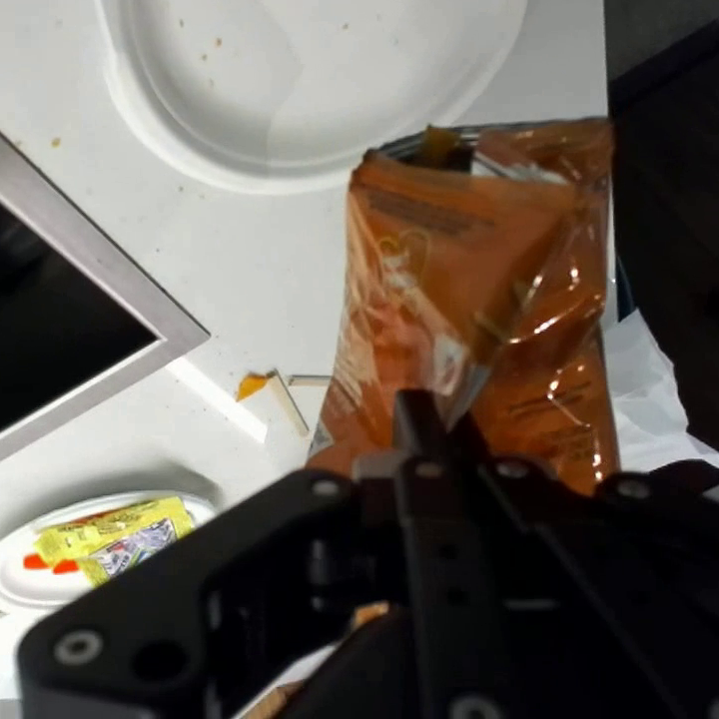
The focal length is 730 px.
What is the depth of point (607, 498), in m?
0.119
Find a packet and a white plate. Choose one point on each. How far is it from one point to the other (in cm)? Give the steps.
Packet: at (474, 273), depth: about 14.8 cm
White plate: at (267, 86), depth: about 24.7 cm
Gap across the image: about 8.8 cm
Depth gap = 24.7 - 14.8 = 9.9 cm
Straight-line distance = sqrt(gap across the image^2 + depth gap^2) = sqrt(8.8^2 + 9.9^2) = 13.2 cm
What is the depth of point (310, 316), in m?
0.353
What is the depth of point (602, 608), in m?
0.086
